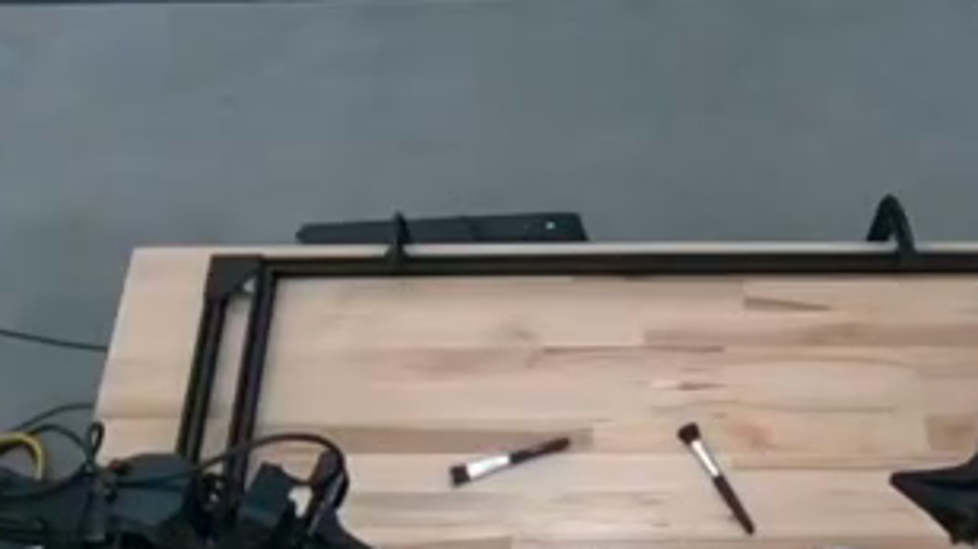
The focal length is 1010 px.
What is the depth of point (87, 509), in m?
0.850
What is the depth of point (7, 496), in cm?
85.9
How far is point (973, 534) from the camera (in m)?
0.852
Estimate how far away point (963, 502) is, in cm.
85.0
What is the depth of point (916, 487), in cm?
86.9
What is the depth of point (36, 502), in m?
0.858
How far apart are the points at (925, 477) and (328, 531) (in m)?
0.511
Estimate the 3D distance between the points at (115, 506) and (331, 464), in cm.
17.5
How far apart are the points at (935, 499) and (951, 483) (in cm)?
2.3
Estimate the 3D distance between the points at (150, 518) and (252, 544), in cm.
8.0
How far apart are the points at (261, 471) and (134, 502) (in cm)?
9.5
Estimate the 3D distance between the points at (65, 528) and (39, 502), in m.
0.038
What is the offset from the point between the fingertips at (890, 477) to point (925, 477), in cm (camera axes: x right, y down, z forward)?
2.7, -0.1, -1.0
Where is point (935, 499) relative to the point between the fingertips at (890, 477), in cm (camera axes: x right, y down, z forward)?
3.3, 1.7, -2.0
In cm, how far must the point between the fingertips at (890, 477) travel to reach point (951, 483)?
5.1
